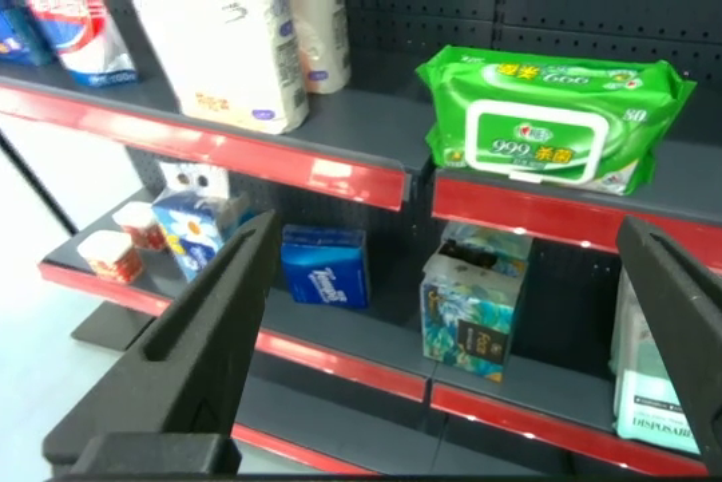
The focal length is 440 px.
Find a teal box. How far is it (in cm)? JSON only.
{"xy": [473, 301], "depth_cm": 58.9}
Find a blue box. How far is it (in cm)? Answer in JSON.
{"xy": [324, 264], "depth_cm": 73.9}
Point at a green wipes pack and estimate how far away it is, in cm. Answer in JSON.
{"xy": [554, 118], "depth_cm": 35.5}
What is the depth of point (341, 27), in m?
0.53
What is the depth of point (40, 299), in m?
1.76
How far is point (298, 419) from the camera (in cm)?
104.7
